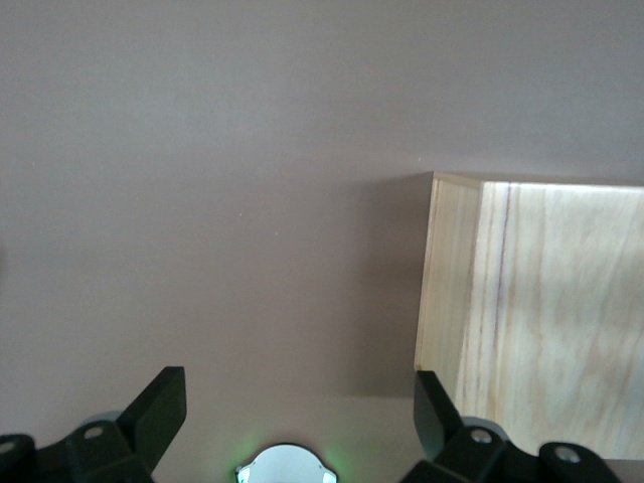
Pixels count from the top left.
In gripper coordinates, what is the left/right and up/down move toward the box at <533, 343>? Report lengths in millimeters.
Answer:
257 millimeters to the right, 79 millimeters down
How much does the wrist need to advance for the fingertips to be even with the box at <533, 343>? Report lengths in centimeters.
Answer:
28.8 centimeters
